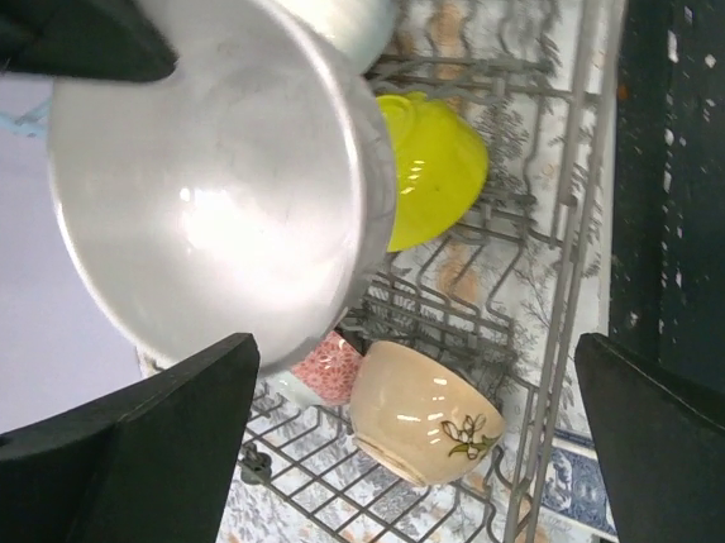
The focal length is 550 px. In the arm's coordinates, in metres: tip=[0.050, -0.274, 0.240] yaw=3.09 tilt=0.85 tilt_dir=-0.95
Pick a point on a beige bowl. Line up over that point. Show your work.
Beige bowl: at (428, 424)
Spot straight below the gripper: (643, 224)
Offset right in the picture ≈ -0.099 m
Offset up in the picture ≈ -0.128 m
Picture right, in the arm's axes = (cos(yaw), sin(yaw)) = (cos(3.09), sin(3.09)) = (-0.999, 0.052)
Picture up, in the arm's axes = (-sin(yaw), cos(yaw)) = (-0.052, -0.999)
Move = offset right × picture right + offset up × picture up = -0.099 × (-0.999, 0.052) + (-0.128) × (-0.052, -0.999) = (0.106, 0.123) m
New position = tip + move = (0.050, -0.274) + (0.106, 0.123) = (0.156, -0.151) m
Length of the move = √(0.106² + 0.123²) = 0.162 m
Lined up already (within 0.02 m)? 0.162 ≥ 0.02, so no
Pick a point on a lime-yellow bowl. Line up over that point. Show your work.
Lime-yellow bowl: at (439, 147)
Spot straight below the gripper: (643, 224)
Offset right in the picture ≈ -0.101 m
Offset up in the picture ≈ 0.045 m
Picture right, in the arm's axes = (cos(yaw), sin(yaw)) = (cos(3.09), sin(3.09)) = (-0.999, 0.052)
Picture up, in the arm's axes = (-sin(yaw), cos(yaw)) = (-0.052, -0.999)
Move = offset right × picture right + offset up × picture up = -0.101 × (-0.999, 0.052) + 0.045 × (-0.052, -0.999) = (0.099, -0.050) m
New position = tip + move = (0.050, -0.274) + (0.099, -0.050) = (0.149, -0.324) m
Length of the move = √(0.099² + (-0.050)²) = 0.111 m
Lined up already (within 0.02 m)? 0.111 ≥ 0.02, so no
